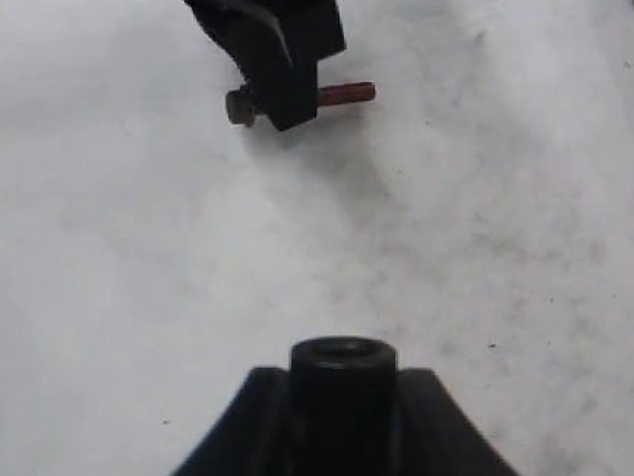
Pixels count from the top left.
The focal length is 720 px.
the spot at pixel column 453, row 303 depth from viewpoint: 334 millimetres.
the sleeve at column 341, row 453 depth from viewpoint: 106 millimetres.
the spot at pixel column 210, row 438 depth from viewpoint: 92 millimetres.
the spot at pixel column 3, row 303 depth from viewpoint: 346 millimetres.
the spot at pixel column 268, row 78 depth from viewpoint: 310 millimetres.
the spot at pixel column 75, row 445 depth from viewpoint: 321 millimetres.
